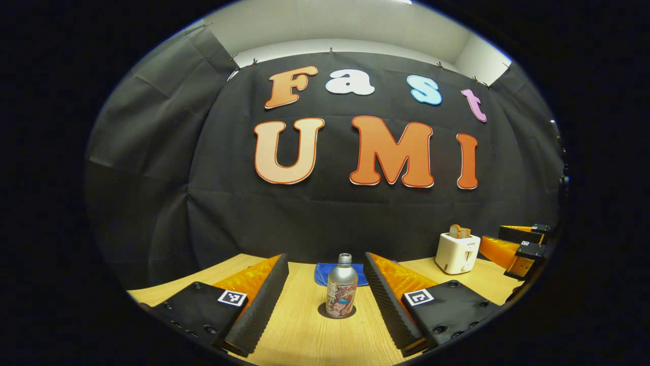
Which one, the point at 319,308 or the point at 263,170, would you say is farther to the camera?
the point at 263,170

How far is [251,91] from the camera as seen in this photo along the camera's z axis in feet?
2.304

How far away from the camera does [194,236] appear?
590 mm

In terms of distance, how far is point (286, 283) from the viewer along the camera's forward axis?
0.447 m

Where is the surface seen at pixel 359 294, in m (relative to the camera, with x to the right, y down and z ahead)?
(0.101, 0.357, 0.367)

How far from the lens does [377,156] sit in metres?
0.605

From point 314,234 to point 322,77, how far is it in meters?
0.865

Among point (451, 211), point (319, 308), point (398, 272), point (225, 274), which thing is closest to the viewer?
point (398, 272)

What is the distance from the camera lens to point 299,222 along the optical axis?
63.2 cm

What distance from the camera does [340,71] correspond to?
663 mm

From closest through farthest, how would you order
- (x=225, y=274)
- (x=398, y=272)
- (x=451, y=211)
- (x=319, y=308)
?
1. (x=398, y=272)
2. (x=319, y=308)
3. (x=225, y=274)
4. (x=451, y=211)

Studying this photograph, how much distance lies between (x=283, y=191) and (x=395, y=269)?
585 mm

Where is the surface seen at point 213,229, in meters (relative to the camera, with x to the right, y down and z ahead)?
(-0.551, 0.241, 0.640)

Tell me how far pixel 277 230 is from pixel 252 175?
0.967 feet

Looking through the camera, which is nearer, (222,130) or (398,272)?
(398,272)

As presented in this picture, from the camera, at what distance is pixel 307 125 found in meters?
0.646

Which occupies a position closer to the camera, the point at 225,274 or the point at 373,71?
the point at 225,274

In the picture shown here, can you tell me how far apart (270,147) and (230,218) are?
1.390 feet

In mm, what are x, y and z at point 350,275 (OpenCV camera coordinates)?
(53, 203, 280)

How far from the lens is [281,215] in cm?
64.2

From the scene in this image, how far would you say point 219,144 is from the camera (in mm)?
681

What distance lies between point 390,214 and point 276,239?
492 mm

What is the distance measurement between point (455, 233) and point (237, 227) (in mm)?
970
